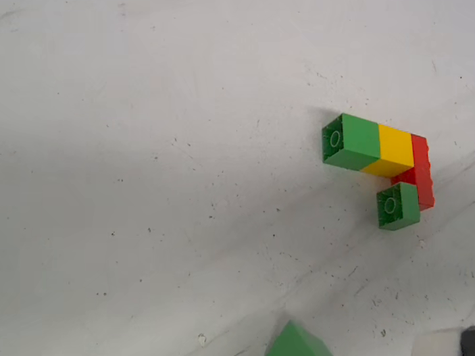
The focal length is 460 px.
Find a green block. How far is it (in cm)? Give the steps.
Position in the image: (351, 137)
Edges: (322, 141), (380, 141)
Size in pixels = 380 − 322 = 58 px
True size ≈ 4.8 cm
Depth = focal length × true size / size in pixels = 460 × 4.8 / 58 = 38.1 cm
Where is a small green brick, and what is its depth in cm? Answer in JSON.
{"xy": [396, 202], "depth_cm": 39.4}
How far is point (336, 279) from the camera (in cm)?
37.2
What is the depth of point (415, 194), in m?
0.394
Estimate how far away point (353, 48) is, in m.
0.450
